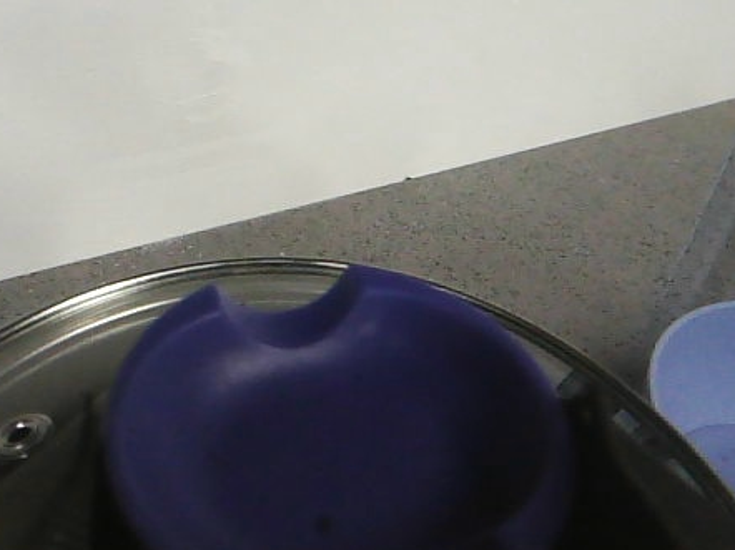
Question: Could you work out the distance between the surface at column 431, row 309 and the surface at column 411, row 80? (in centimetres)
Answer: 35.8

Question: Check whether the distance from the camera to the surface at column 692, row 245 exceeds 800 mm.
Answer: nope

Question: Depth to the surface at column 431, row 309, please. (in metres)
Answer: 0.119

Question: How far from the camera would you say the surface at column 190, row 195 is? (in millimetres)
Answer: 419

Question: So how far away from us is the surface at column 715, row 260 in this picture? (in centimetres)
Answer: 49.4

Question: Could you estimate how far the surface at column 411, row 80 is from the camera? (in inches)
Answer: 18.0

